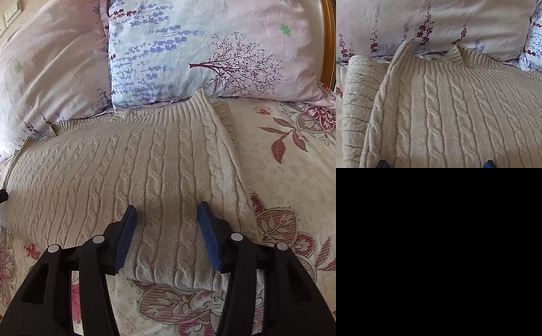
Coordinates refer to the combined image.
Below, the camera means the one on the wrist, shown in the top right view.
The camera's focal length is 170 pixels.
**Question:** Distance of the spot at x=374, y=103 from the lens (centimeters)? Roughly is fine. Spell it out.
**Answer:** Thirteen centimetres.

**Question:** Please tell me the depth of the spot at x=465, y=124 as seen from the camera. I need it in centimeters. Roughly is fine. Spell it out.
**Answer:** Fourteen centimetres.

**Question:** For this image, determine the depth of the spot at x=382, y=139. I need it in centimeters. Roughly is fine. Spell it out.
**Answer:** Eleven centimetres.

